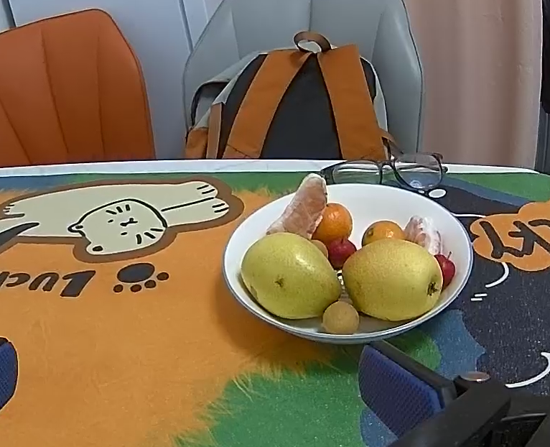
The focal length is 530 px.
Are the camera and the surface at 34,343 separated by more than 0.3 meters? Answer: Yes
